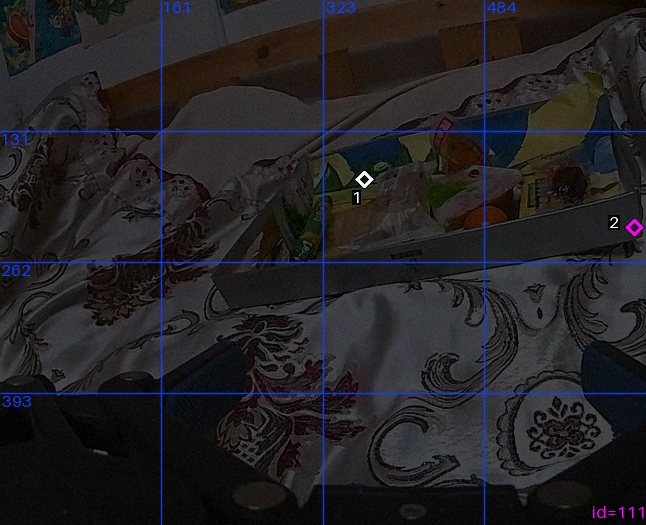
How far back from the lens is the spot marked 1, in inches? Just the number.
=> 23.2
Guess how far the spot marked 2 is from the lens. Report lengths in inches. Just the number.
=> 11.8
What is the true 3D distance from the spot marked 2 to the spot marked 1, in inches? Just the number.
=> 13.3
